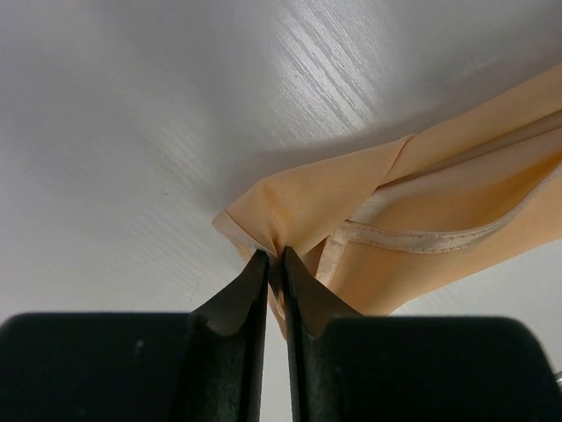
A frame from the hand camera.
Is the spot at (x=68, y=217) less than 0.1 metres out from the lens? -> No
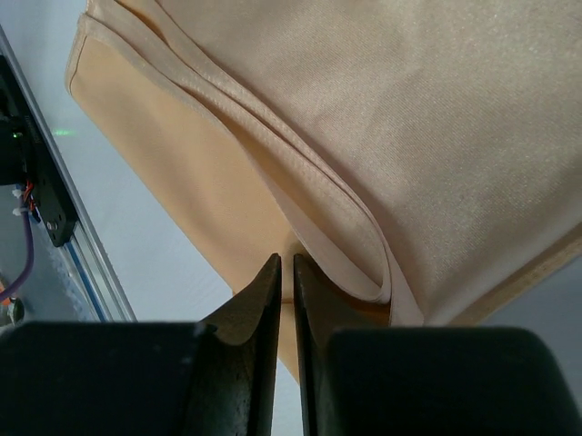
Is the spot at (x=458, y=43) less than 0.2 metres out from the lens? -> Yes
